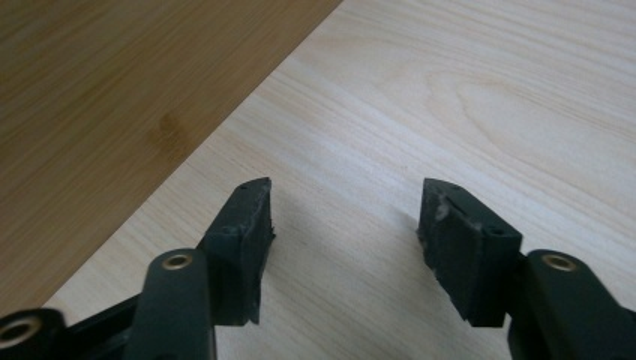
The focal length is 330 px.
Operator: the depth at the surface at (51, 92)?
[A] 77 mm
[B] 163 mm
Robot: A
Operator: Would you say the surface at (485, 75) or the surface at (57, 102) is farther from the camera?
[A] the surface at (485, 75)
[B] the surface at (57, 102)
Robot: A
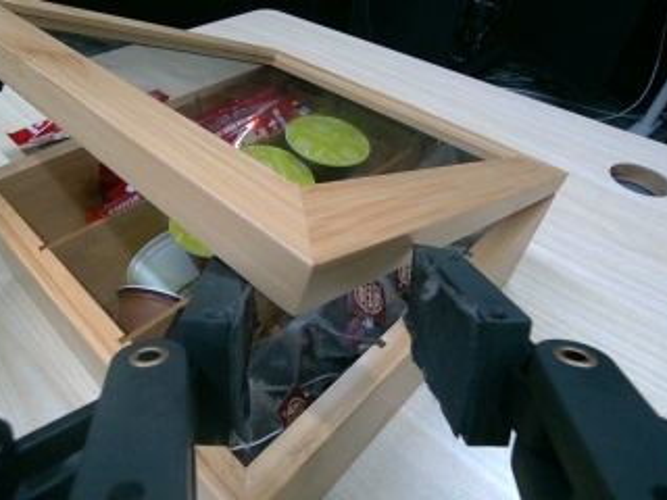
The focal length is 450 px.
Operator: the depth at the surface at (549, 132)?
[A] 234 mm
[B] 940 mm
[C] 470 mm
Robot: C
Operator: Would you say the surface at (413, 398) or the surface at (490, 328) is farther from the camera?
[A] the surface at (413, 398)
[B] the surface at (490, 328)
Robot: A
